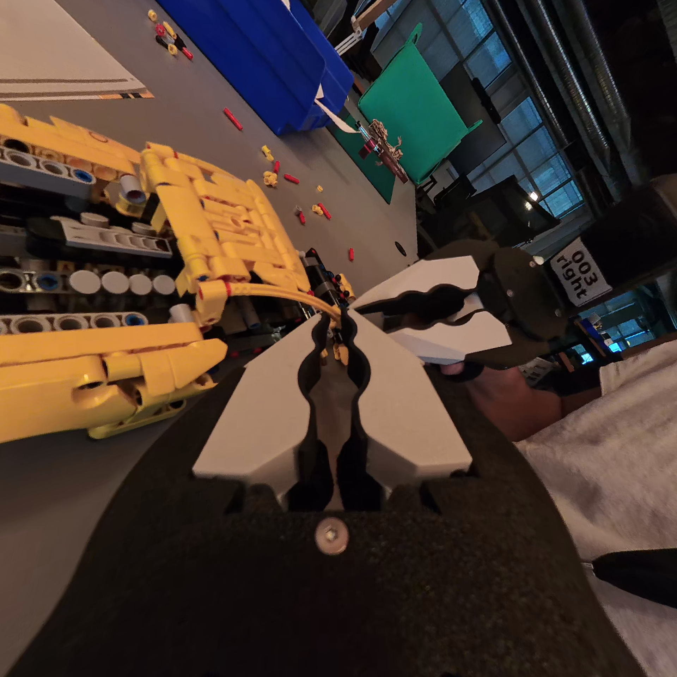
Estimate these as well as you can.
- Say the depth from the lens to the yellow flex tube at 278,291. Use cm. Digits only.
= 11.9
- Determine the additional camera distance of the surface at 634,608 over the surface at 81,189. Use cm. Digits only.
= 6.4
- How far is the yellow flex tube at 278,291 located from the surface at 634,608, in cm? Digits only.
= 27.7
